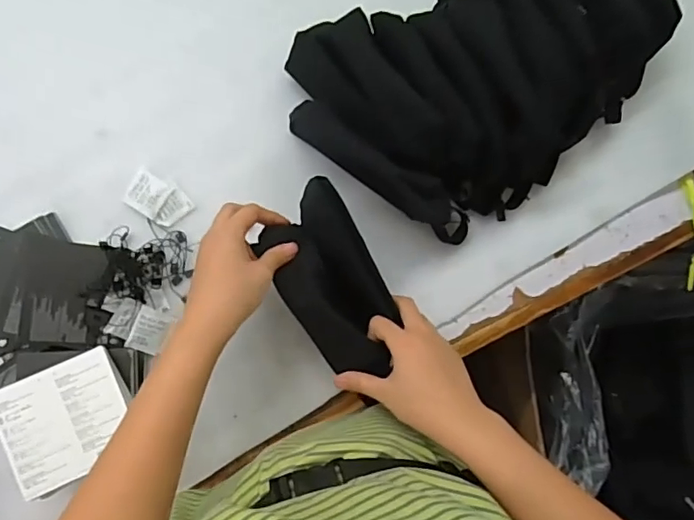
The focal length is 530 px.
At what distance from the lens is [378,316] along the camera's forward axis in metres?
0.485

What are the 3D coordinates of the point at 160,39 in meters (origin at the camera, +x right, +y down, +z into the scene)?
(-0.211, -0.250, 0.601)

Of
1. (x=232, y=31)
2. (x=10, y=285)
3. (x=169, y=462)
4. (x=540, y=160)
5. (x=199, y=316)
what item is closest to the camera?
(x=169, y=462)

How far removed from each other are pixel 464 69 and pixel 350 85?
0.110 metres

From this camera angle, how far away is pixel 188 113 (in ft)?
1.983

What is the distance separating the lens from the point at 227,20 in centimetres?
61.5

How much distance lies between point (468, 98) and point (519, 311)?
0.779ft

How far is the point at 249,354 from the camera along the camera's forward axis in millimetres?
540

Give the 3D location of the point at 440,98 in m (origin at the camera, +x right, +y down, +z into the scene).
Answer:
(0.089, -0.153, 0.504)

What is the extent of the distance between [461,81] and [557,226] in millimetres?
203

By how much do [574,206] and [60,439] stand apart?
1.838 feet

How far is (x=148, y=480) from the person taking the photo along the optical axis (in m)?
0.344

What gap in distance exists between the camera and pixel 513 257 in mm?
589

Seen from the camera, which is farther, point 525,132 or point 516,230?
point 516,230

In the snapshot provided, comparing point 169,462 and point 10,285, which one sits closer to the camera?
point 169,462

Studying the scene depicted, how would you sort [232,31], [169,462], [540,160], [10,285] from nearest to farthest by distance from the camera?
[169,462], [10,285], [540,160], [232,31]

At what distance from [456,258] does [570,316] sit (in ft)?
1.147

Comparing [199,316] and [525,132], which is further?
[525,132]

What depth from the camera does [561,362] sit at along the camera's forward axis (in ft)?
2.625

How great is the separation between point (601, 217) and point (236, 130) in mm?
429

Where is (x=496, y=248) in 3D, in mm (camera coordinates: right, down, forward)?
(165, -13, 589)

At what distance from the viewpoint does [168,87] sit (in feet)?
1.973

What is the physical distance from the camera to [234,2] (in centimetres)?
61.6
